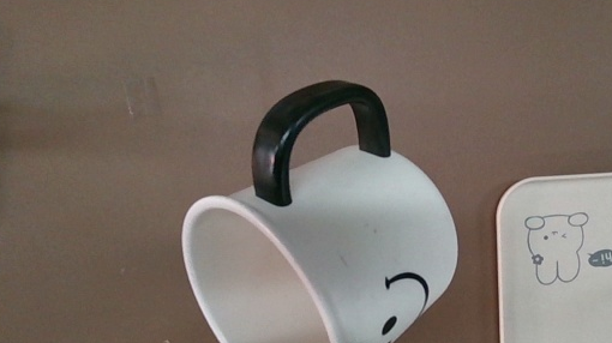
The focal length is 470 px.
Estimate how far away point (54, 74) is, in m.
0.354
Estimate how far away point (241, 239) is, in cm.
19.1
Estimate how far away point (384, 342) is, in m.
0.163
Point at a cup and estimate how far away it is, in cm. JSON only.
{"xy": [337, 265], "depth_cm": 14.4}
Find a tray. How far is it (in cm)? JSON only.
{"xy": [601, 334], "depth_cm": 42.3}
